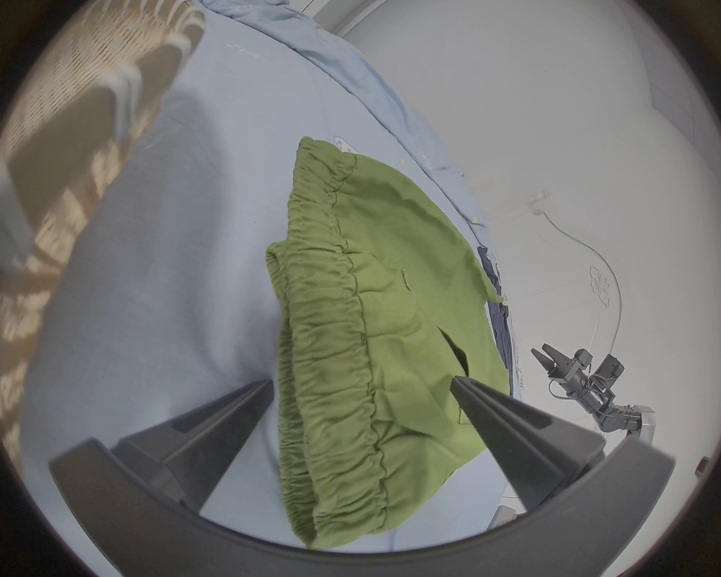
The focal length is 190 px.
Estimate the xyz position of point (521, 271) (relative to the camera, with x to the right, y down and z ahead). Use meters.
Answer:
(0.950, -0.100, 0.938)

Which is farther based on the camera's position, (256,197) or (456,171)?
(456,171)

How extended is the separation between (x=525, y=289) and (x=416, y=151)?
981 mm

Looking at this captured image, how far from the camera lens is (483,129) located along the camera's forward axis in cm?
103.2

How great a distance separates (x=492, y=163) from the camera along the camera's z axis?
49.83 inches

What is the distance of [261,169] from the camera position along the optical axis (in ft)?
0.344

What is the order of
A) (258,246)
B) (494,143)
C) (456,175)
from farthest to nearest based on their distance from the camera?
(494,143)
(456,175)
(258,246)

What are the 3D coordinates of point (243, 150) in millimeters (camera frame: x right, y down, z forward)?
(-76, -90, 98)

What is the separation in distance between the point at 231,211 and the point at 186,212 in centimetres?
2.3

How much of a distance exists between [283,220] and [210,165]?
0.180 ft

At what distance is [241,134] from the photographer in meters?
0.099

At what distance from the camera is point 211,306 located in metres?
0.069

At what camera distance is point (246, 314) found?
79 millimetres

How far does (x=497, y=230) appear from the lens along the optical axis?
1131 millimetres

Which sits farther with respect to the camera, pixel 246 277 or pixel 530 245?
pixel 530 245

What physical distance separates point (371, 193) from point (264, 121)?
11.1cm

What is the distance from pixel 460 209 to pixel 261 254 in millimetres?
708

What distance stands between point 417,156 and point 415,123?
0.352 ft

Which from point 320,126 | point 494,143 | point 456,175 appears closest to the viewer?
point 320,126

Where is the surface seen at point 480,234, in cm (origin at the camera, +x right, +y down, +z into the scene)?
(52.4, -23.3, 74.7)

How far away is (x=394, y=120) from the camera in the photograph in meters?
0.383

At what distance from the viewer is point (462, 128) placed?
107.1 centimetres

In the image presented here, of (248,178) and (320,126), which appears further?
(320,126)
